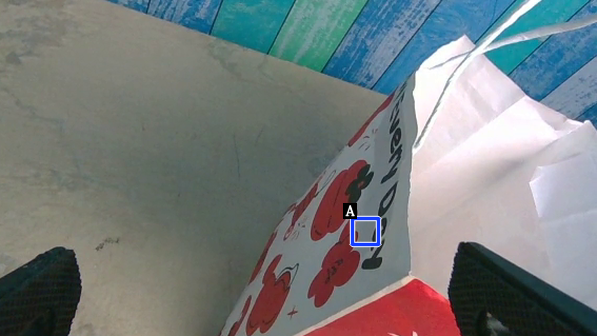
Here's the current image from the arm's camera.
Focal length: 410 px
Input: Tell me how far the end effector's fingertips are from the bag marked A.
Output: Around 3.9 in
